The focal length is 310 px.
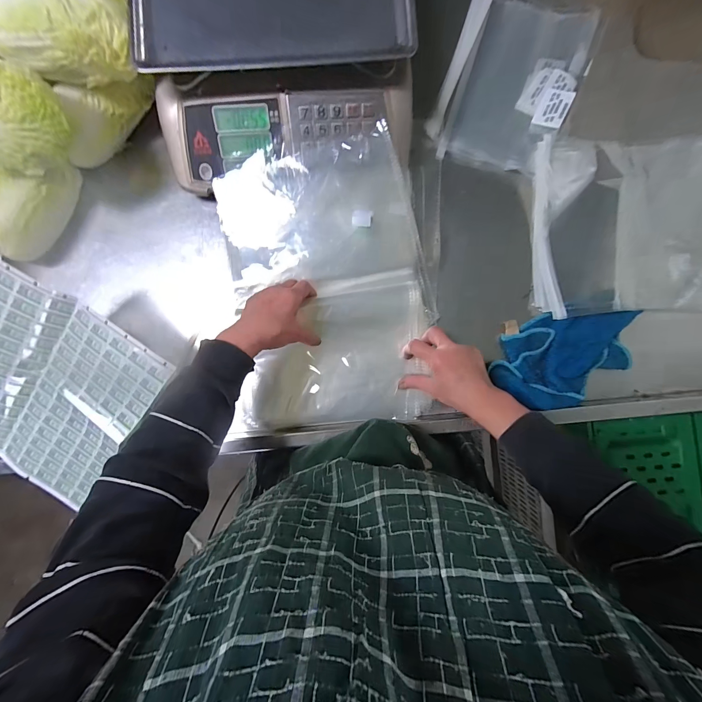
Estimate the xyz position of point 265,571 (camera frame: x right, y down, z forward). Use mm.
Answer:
(-49, 127, 176)

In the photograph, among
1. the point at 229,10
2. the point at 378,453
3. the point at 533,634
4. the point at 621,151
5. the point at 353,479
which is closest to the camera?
the point at 533,634

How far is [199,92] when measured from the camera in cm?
41.1

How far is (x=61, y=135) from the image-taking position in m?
0.376

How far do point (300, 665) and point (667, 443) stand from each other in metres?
0.798

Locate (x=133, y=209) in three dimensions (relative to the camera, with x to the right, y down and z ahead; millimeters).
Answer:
(-343, -223, 495)

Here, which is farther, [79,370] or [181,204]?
[181,204]

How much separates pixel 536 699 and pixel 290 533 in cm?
14.5

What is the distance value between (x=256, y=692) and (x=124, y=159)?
0.659 m

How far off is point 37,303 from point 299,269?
0.316 m

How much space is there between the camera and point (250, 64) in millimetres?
402

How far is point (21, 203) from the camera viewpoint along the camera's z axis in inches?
16.90

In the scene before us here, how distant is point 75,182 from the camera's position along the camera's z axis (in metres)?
0.471

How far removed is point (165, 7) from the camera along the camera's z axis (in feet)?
1.232

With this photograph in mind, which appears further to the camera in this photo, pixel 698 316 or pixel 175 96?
pixel 698 316

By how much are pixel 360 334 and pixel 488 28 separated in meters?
0.519

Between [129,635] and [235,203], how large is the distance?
0.463 m

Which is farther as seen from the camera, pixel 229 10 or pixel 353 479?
pixel 229 10

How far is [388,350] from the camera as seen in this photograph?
461 mm

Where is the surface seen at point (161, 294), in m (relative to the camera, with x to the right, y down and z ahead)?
(-0.292, -0.088, 0.483)

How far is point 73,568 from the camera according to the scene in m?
0.202

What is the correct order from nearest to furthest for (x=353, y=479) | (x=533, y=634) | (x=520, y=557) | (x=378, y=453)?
(x=533, y=634) → (x=520, y=557) → (x=353, y=479) → (x=378, y=453)

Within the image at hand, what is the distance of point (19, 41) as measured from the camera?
359mm
